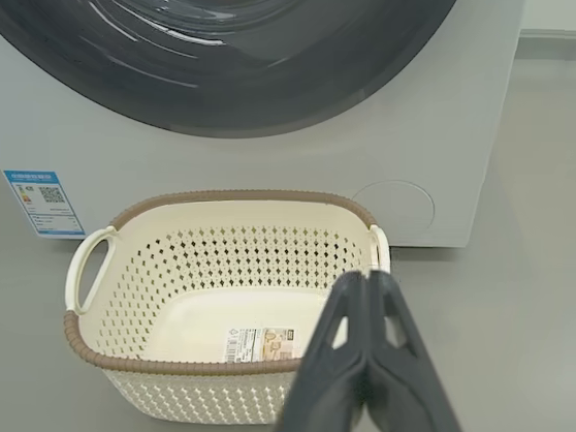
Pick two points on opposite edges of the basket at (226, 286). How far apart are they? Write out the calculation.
True size ≈ 24.5 cm
Opposite edges: (226, 191), (226, 423)
Size in pixels = 423 − 191 = 232 px
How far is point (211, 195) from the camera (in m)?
0.570
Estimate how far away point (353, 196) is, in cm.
61.5
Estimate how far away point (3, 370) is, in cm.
55.4
